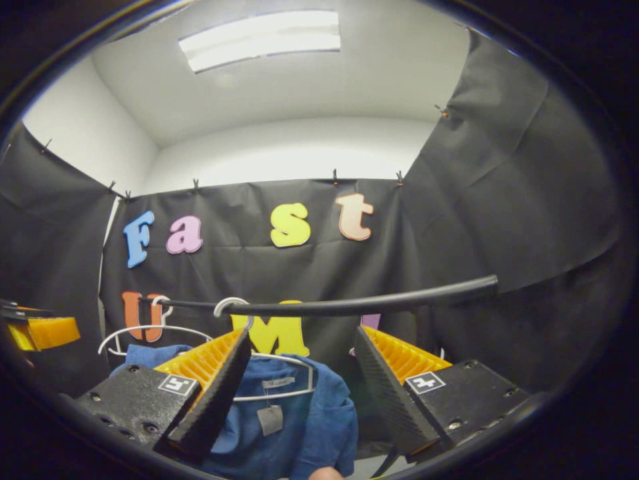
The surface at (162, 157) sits 2142 millimeters from the camera.
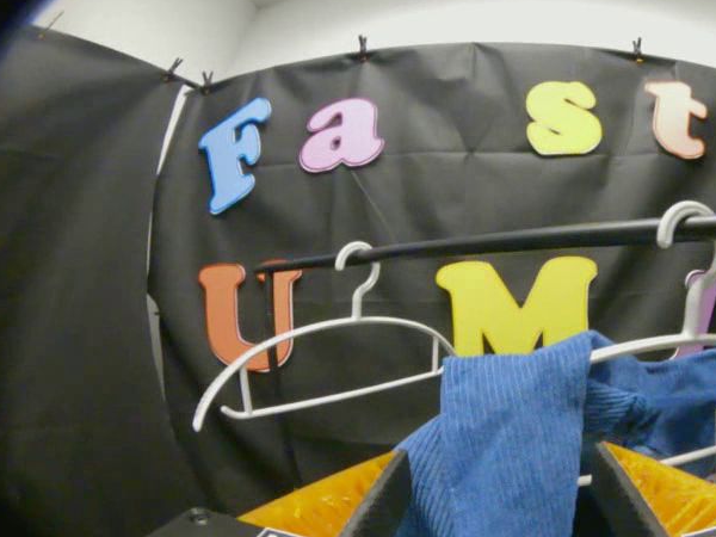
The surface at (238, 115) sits 950 millimeters from the camera.
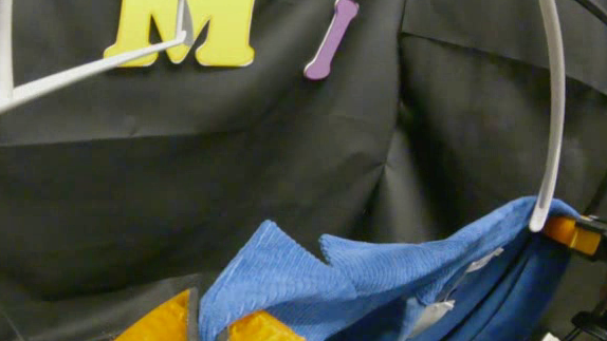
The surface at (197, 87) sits 603 millimeters from the camera.
